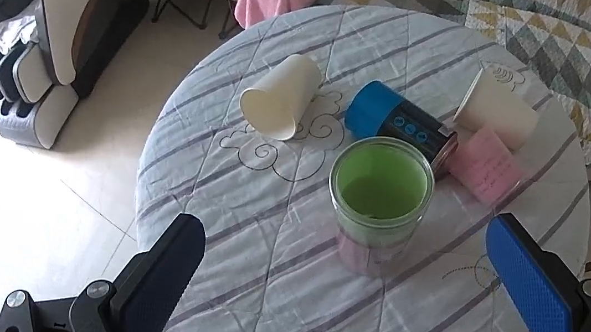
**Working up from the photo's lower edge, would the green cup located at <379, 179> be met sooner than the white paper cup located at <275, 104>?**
Yes

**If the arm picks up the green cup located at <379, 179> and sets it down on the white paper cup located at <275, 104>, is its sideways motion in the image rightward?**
No

